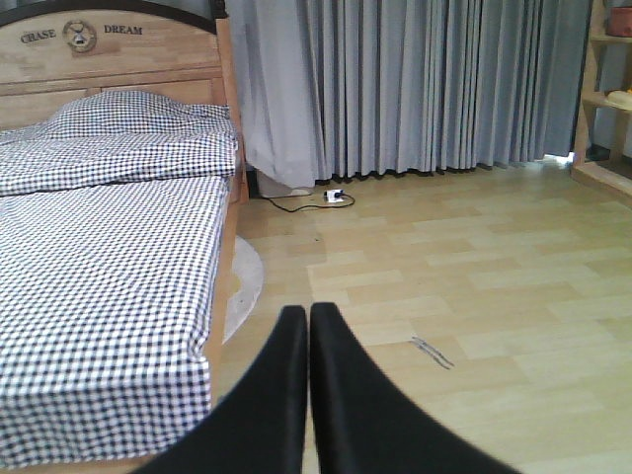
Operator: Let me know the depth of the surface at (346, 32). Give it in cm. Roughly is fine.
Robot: 283 cm
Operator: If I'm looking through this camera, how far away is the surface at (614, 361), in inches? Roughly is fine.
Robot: 53 in
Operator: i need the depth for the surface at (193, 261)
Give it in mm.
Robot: 1198 mm
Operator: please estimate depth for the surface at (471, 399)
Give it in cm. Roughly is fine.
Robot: 139 cm
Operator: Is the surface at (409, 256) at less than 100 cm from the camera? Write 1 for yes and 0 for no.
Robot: 0
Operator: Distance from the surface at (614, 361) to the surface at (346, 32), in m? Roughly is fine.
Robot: 2.16 m
